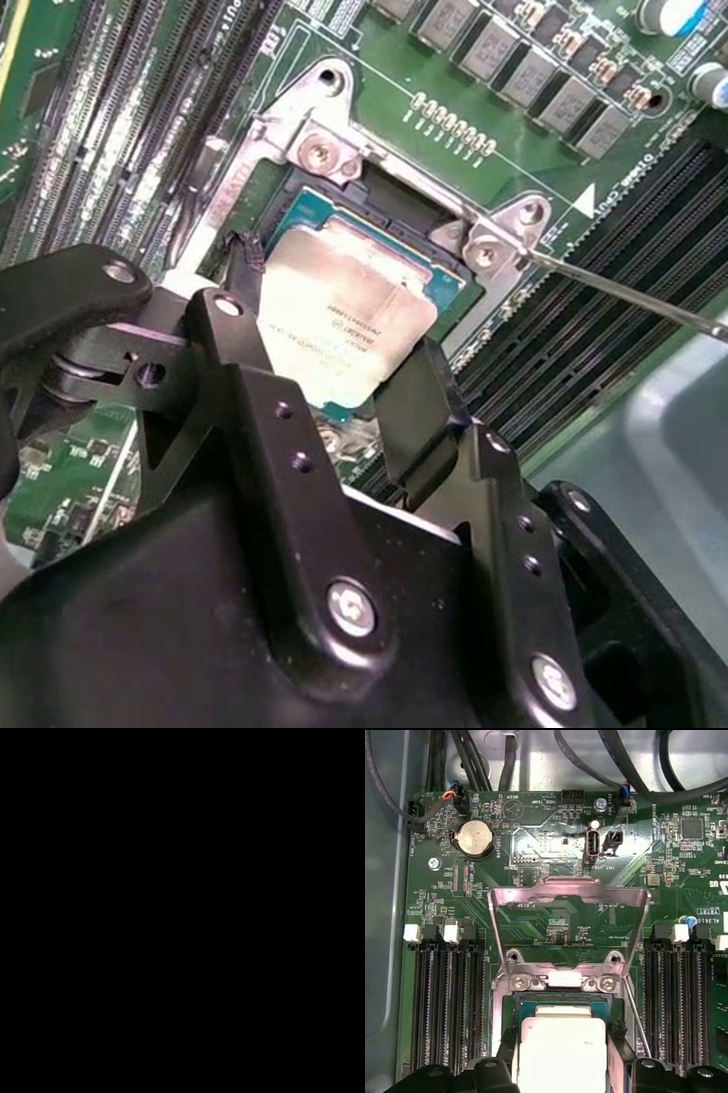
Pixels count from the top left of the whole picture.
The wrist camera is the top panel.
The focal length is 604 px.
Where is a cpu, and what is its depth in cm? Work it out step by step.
Pixel: (345, 312)
Endpoints: (264, 266), (408, 353)
Span in pixels = sqrt((408 - 264)**2 + (353 - 266)**2) = 168 px
True span ~ 4.4 cm
Depth = focal length * true span / span in pixels = 604 * 4.4 / 168 = 15.8 cm
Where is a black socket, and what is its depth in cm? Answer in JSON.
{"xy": [403, 199], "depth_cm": 14.1}
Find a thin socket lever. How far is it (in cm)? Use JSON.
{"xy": [651, 304], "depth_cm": 10.9}
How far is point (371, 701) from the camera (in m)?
0.063
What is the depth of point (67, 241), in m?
0.145
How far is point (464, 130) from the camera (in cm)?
13.1
